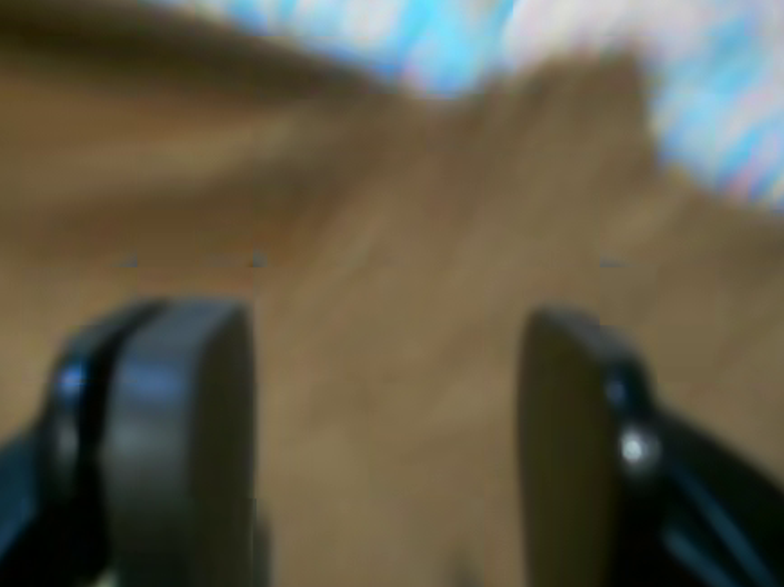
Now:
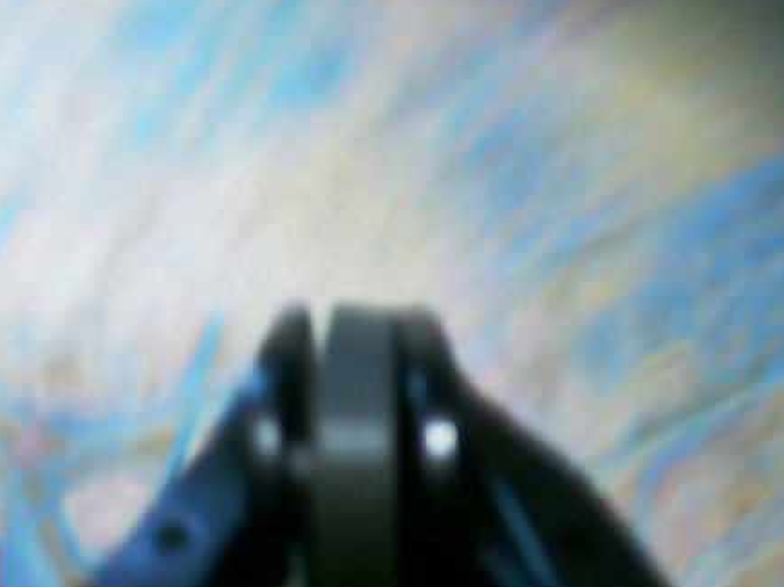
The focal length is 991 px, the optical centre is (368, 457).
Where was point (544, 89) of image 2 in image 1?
out of view
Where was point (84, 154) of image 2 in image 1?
out of view
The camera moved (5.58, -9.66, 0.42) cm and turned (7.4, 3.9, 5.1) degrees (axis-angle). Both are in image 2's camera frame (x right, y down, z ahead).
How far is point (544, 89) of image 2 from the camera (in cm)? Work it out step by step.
In image 1: out of view, so can't triangulate
Estimated depth ≈ 38.1 cm
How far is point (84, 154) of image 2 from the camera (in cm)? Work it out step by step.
In image 1: out of view, so can't triangulate
Estimated depth ≈ 31.2 cm
